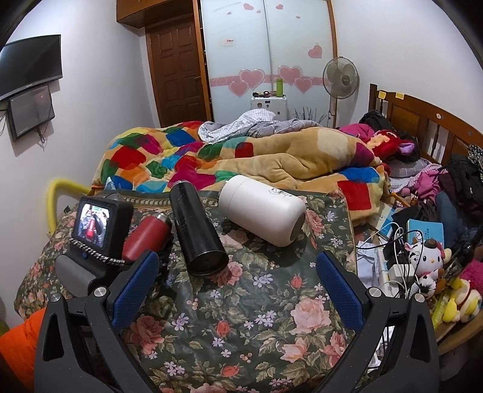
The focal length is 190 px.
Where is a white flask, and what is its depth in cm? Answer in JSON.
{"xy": [272, 213], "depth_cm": 25.8}
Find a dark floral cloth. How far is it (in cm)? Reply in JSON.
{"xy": [260, 325], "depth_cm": 20.1}
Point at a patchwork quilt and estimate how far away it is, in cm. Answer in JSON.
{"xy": [145, 160], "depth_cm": 76.1}
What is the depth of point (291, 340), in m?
0.177
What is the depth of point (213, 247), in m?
0.242
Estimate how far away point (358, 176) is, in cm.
53.1
